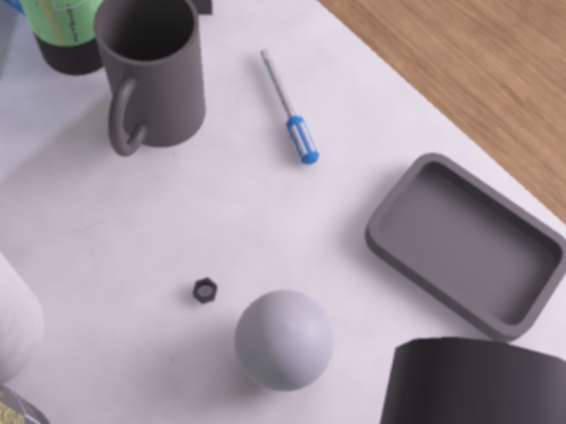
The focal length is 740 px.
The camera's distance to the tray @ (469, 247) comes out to 0.564 m.
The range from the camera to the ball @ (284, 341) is 0.463 m.
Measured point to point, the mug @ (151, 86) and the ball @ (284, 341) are 0.194 m apart.
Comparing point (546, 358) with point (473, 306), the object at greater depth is point (473, 306).
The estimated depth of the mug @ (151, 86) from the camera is 0.511 m.
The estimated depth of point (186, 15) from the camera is 0.527 m.
